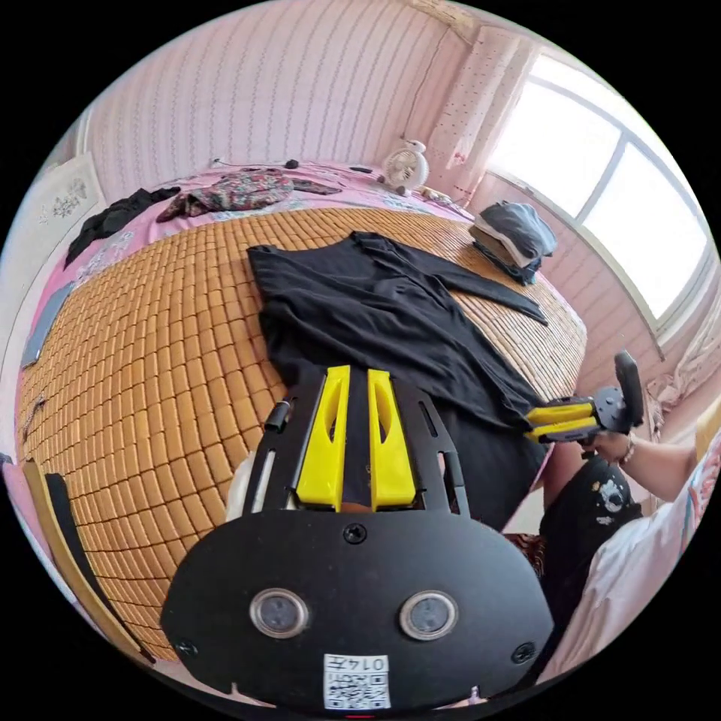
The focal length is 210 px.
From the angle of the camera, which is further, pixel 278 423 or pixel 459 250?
pixel 459 250

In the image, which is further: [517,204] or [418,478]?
[517,204]

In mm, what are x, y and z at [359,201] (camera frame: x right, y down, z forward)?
(-19, -616, 648)

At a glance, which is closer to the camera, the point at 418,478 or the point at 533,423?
the point at 418,478

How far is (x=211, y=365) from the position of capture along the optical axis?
0.764 feet

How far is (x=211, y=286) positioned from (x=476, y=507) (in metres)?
0.52

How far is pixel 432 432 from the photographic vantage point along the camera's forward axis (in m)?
0.08

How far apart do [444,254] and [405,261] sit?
8.29 inches

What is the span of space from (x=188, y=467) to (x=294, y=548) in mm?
226

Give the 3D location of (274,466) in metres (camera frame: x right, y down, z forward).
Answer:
(-0.032, 0.035, 0.066)

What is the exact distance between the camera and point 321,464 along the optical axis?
69 millimetres

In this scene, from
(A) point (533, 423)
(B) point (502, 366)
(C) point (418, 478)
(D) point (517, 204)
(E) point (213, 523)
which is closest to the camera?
(C) point (418, 478)

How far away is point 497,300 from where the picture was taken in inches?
18.77

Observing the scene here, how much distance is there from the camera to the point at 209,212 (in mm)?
433

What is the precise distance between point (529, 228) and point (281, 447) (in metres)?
0.84

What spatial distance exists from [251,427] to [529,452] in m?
0.40

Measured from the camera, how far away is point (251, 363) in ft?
0.82

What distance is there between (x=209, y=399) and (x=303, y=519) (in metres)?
0.24

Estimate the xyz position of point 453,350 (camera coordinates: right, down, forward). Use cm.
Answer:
(14.0, -2.7, 31.7)

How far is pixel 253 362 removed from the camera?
25.1cm

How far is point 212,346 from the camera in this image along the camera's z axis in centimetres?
24.4

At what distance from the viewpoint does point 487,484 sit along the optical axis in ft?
0.74

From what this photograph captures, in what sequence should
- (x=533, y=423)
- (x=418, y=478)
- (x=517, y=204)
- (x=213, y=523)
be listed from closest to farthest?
(x=418, y=478) → (x=213, y=523) → (x=533, y=423) → (x=517, y=204)
